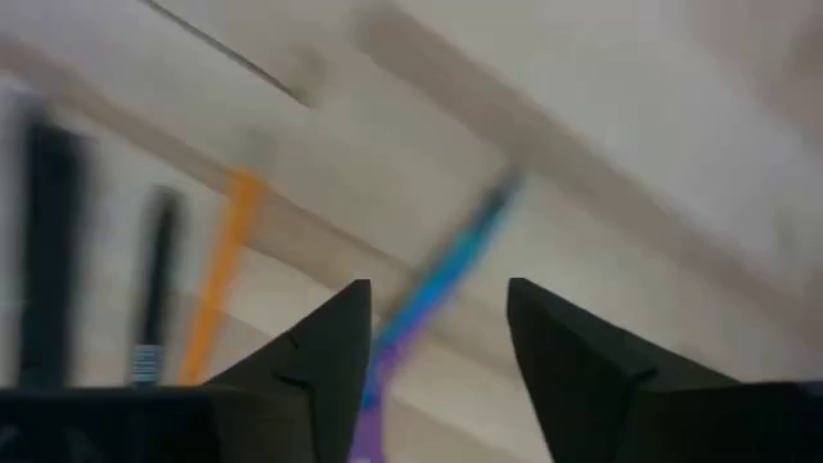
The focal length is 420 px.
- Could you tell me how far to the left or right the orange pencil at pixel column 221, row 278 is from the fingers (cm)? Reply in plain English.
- For the orange pencil at pixel column 221, row 278: 8.3 centimetres to the left.
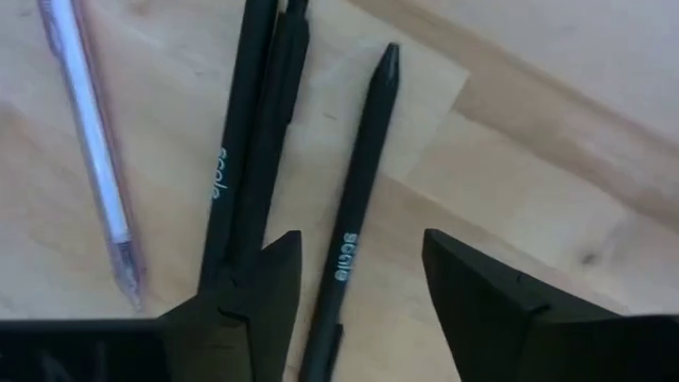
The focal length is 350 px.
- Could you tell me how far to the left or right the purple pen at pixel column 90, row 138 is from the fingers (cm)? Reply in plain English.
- For the purple pen at pixel column 90, row 138: 9.6 centimetres to the left.
